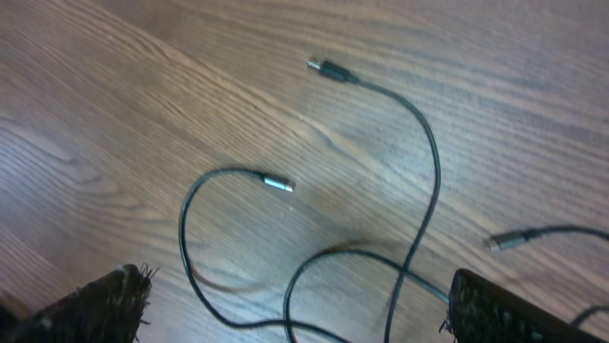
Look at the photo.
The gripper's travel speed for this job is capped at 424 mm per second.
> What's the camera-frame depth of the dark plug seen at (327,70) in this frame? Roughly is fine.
Approx. 29 centimetres.
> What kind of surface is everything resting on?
Everything is resting on a flat surface with a visible wood grain.
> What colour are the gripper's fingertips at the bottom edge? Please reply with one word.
Black
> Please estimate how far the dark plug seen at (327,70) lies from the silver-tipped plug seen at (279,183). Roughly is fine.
Approx. 12 centimetres.
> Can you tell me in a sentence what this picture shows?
Dark cables with metal-tipped connectors lie loosely curved and crossing each other, with two gripper tips reaching in from the bottom corners.
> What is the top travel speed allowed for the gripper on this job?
The gripper may travel at up to 424 mm per second.
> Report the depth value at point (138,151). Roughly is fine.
Approx. 33 centimetres.
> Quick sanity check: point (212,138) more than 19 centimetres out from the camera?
Yes.
